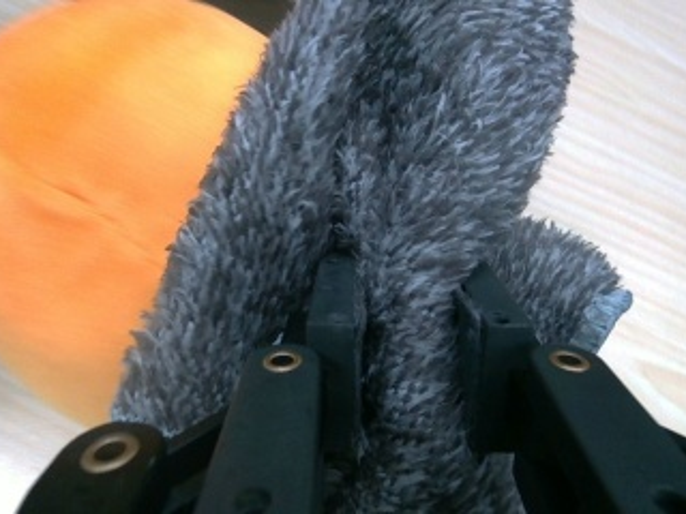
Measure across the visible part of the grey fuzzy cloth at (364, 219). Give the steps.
Real size ≈ 9.1 cm
Endpoints: (214, 155), (612, 326)
Apparent size = √((612 - 214)² + (326 - 155)²) = 433 px
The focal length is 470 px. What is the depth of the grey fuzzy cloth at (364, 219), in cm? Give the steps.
Depth = focal length × real size / apparent size = 470 × 9.1 / 433 = 9.9 cm
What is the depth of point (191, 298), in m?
0.088
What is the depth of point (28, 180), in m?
0.113
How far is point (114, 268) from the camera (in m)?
0.114
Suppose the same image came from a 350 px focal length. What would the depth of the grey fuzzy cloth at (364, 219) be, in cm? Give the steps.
Depth = focal length × real size / apparent size = 350 × 9.1 / 433 = 7.4 cm
